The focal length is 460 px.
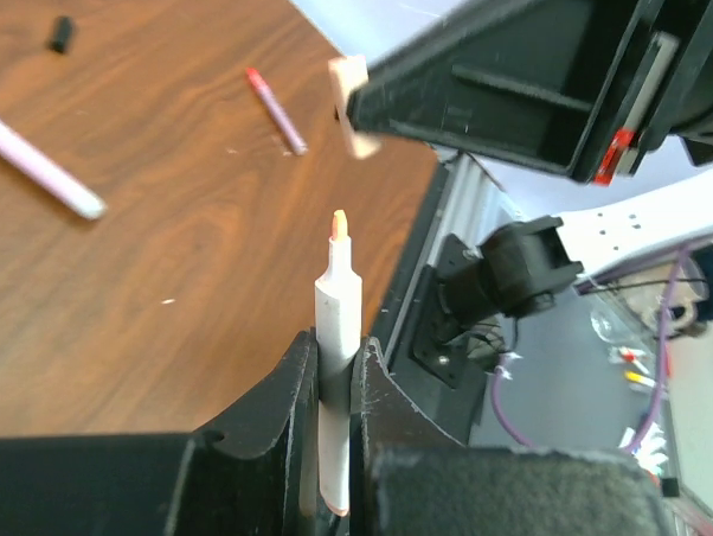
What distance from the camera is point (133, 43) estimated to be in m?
0.409

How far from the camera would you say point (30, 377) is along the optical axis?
266mm

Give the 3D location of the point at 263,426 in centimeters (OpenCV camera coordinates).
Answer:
(-1.6, 2.7, 7.8)

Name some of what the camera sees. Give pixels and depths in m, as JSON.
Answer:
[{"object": "black cap", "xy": [60, 33], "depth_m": 0.360}, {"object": "white pen", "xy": [336, 298], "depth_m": 0.120}]

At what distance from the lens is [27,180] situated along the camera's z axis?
30.9 centimetres

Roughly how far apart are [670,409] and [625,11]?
907mm

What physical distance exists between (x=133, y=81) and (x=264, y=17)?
0.224 meters

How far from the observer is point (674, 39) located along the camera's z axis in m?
0.141

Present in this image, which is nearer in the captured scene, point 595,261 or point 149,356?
point 149,356

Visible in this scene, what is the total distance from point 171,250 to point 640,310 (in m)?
0.860

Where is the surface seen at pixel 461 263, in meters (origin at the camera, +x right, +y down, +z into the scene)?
(0.132, -0.005, 0.581)

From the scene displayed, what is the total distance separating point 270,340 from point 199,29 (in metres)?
0.329

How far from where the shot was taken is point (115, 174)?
34.9 cm

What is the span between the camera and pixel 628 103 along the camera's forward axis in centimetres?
14.7

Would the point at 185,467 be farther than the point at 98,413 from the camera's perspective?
No

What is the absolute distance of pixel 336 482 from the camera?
13.4cm

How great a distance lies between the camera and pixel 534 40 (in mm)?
148
